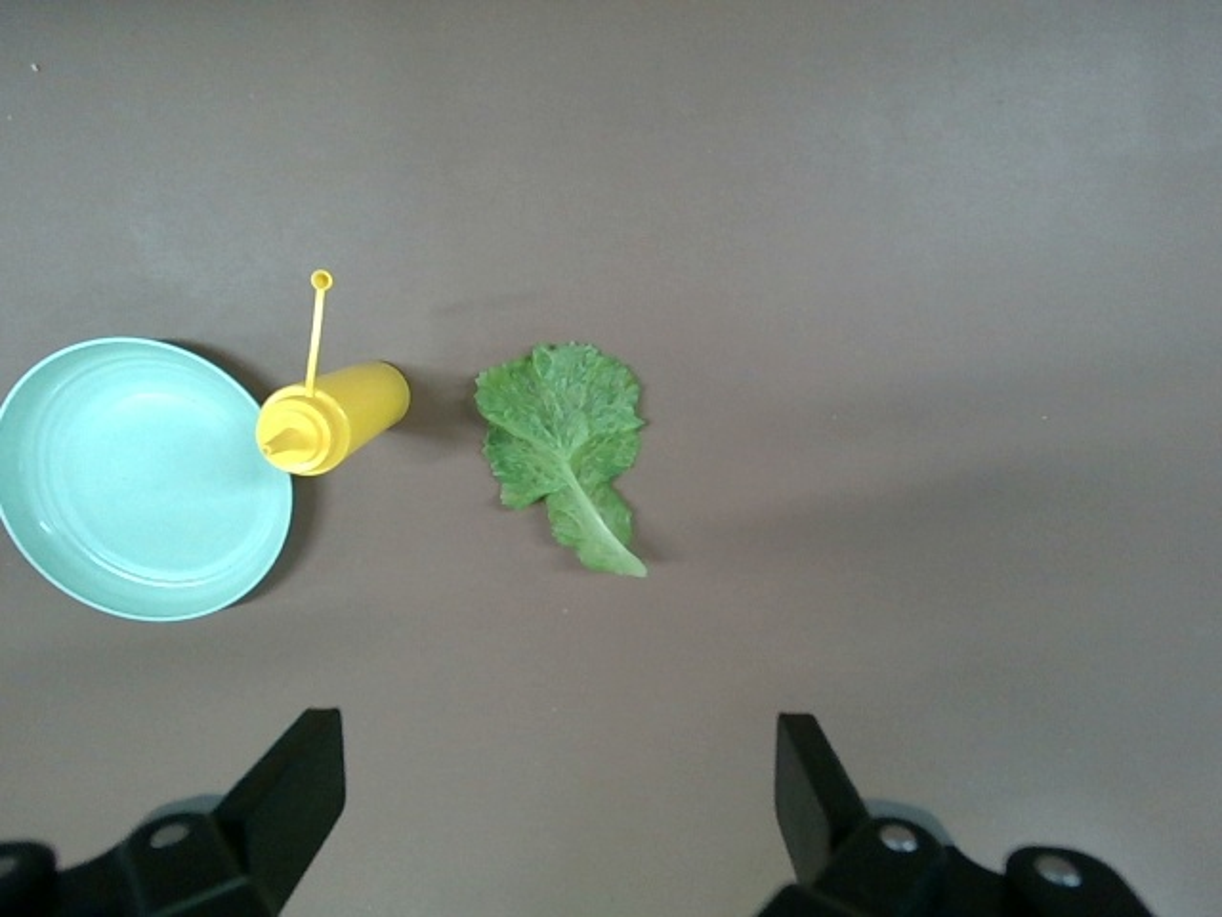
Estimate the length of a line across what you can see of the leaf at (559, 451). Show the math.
Real span ≈ 13.7 cm
Edge pixels: (558, 346), (561, 543)
Apparent span = sqrt((561 - 558)^2 + (543 - 346)^2) = 197 px
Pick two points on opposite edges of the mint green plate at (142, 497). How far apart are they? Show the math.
Real span ≈ 19.6 cm
Edge pixels: (146, 341), (146, 619)
Apparent span = 619 - 341 = 278 px
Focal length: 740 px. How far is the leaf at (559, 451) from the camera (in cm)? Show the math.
Depth = focal length * real span / apparent span = 740 * 13.7 / 197 = 51.5 cm
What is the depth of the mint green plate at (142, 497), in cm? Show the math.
Depth = focal length * real span / apparent span = 740 * 19.6 / 278 = 52.2 cm
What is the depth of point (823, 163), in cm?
49.1
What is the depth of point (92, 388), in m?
0.498
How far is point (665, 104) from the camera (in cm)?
47.9
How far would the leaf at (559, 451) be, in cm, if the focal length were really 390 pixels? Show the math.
Depth = focal length * real span / apparent span = 390 * 13.7 / 197 = 27.1 cm
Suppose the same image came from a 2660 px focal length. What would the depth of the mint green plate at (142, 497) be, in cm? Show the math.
Depth = focal length * real span / apparent span = 2660 * 19.6 / 278 = 187.5 cm
